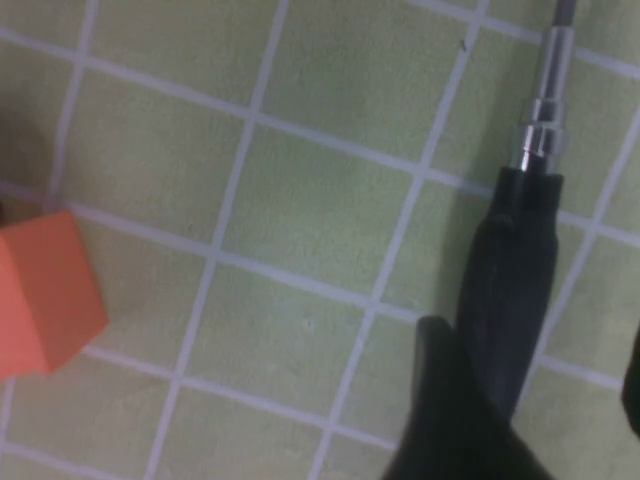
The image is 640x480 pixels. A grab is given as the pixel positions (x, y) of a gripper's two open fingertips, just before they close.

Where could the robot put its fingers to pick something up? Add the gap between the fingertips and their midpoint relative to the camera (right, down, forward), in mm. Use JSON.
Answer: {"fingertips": [[427, 217], [592, 233]], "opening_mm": 44, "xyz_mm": [53, -6, 163]}

